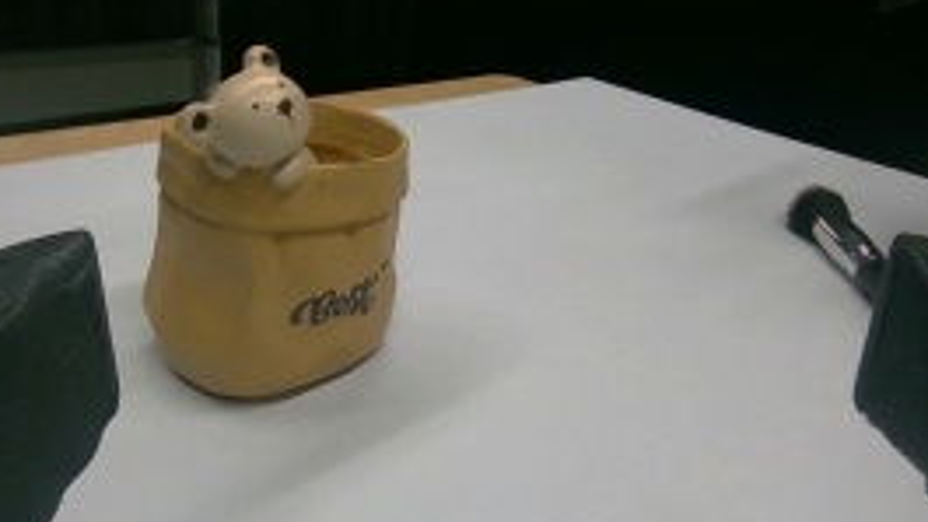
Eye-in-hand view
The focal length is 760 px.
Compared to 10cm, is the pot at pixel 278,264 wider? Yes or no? No
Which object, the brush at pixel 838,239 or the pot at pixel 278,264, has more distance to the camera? The brush.
